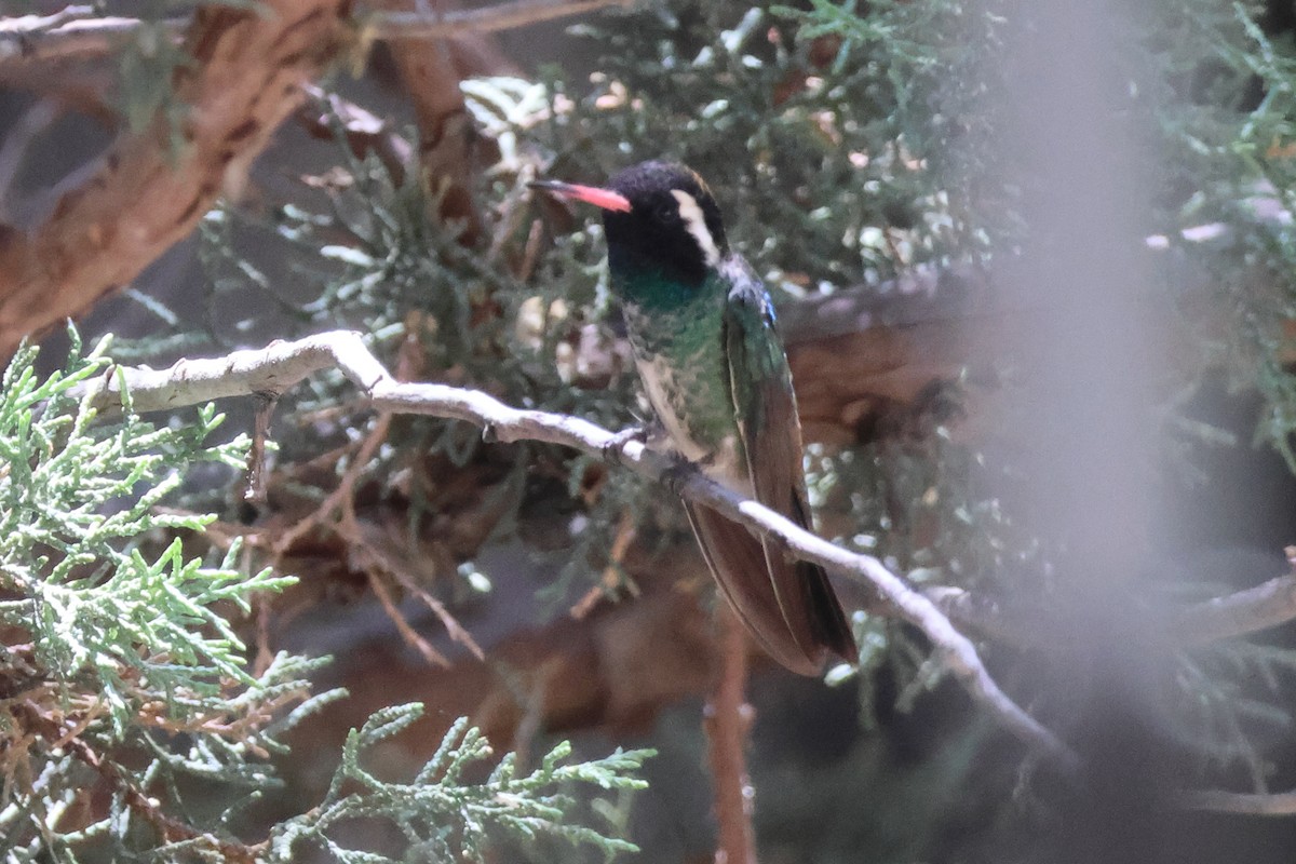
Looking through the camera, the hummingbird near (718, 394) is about 0.264 meters away.
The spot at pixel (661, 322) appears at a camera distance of 0.260 meters.
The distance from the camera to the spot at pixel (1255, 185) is 0.266 meters.
